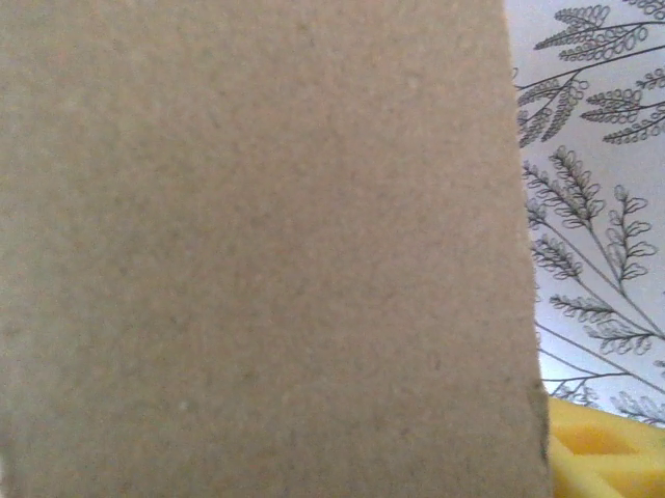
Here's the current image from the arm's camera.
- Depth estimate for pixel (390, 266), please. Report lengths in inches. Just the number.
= 2.1
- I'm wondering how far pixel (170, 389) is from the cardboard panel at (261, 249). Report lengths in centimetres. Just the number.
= 2.0
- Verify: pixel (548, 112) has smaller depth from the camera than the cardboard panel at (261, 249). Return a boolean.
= False
